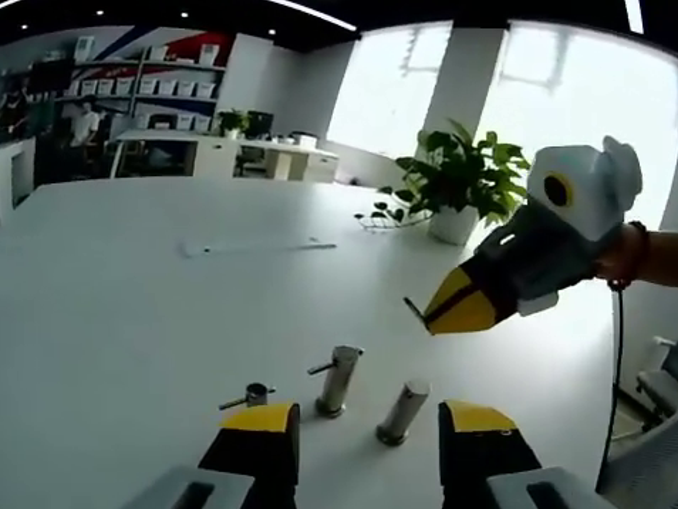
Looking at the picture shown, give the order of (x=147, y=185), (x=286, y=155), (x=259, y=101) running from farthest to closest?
(x=259, y=101), (x=286, y=155), (x=147, y=185)

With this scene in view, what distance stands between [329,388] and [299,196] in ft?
2.632

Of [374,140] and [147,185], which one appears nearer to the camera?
[147,185]

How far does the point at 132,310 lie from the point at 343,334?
0.826ft

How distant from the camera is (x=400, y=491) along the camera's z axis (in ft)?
0.552

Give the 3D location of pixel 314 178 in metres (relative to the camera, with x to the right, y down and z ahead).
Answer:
(-0.285, -0.881, 3.400)

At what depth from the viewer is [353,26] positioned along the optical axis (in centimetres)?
350.3

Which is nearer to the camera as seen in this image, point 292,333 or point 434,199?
point 292,333

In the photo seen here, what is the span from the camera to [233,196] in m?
0.789

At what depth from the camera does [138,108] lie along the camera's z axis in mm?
3723

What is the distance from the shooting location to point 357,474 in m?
0.179

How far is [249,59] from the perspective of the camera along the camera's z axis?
4461 millimetres

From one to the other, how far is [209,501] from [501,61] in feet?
10.440

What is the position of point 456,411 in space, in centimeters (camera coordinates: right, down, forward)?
(4.0, 5.4, 8.8)

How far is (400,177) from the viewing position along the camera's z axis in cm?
322.4

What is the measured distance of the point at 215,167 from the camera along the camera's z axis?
2703mm

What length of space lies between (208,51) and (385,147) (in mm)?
3641

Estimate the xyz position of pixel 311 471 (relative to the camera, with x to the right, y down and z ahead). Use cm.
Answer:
(-2.3, 15.5, 17.5)

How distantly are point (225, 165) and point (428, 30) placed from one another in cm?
286.3

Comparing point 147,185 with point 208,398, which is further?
point 147,185

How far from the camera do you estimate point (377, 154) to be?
3.532 metres

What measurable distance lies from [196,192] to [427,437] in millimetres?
786

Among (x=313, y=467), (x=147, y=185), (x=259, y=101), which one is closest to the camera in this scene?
(x=313, y=467)
